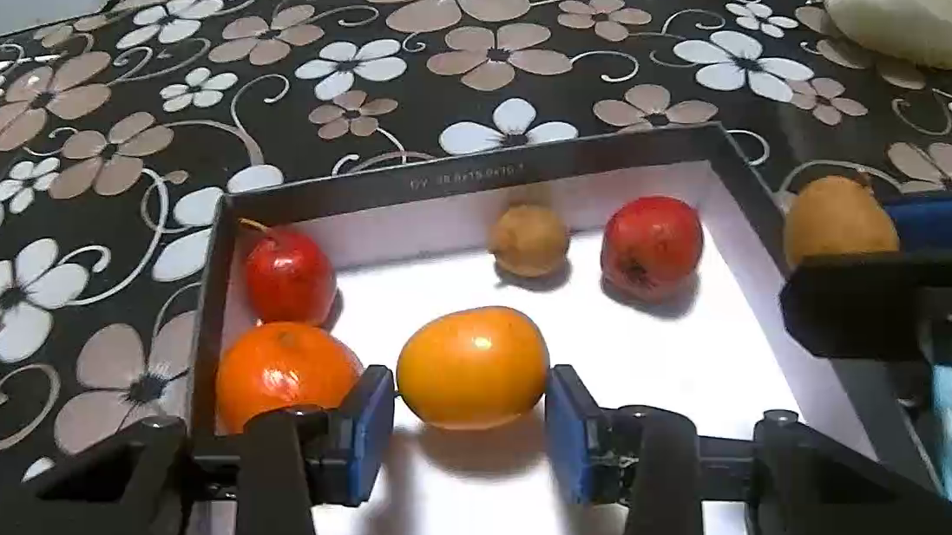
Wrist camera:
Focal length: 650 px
(1) Pulling the Chinese cabbage at pixel (942, 7) toward the side edge of the photo it's closest to: left or right?
Solution: right
(2) Taking image rows numbered from the top, is the row of the small brown pear at pixel (529, 241) minus the row of the mandarin at pixel (286, 380) positive or negative?
Solution: negative
(3) Pushing the red apple at pixel (291, 276) in a straight line until it touches the Chinese cabbage at pixel (942, 7): which way does the red apple at pixel (291, 276) travel in the camera's view, right or left?
Solution: right
(4) Reading the image from its top edge downward, does the red apple at pixel (291, 276) come before the Chinese cabbage at pixel (942, 7)?
Solution: no
(5) With +z pointing forward from the camera, does the mandarin at pixel (286, 380) have the greater z coordinate compared with the Chinese cabbage at pixel (942, 7)?
Solution: no
(6) Want the black box at pixel (759, 198) farther from the image centre? Push it from which side, left or right?
Solution: left
